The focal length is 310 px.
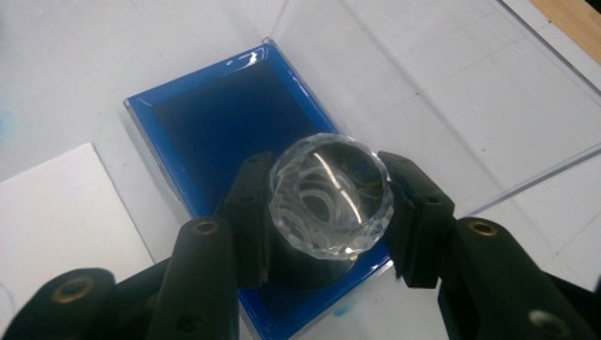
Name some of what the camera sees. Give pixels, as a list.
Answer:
- stamp [328,206]

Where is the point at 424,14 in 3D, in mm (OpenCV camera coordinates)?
(93, -116, 230)

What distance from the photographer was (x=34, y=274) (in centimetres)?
13.0

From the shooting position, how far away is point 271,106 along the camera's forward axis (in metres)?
0.163

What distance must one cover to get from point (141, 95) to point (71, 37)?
71mm

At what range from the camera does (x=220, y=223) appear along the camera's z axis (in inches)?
2.91

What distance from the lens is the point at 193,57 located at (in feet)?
0.605

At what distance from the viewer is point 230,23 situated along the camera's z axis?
0.652 ft

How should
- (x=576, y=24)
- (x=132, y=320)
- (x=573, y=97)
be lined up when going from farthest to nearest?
(x=576, y=24)
(x=573, y=97)
(x=132, y=320)

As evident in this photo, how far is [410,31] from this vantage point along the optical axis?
0.723 feet

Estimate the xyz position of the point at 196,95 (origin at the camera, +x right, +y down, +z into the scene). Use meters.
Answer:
(-0.053, -0.038, 0.159)

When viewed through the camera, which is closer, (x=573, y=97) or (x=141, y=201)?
(x=141, y=201)

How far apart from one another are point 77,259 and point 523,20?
33.8 centimetres

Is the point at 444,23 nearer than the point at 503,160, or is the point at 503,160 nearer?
the point at 503,160

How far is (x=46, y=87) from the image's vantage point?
16.3 cm

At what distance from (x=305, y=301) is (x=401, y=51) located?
0.174 m

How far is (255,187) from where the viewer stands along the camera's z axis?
8.3 centimetres
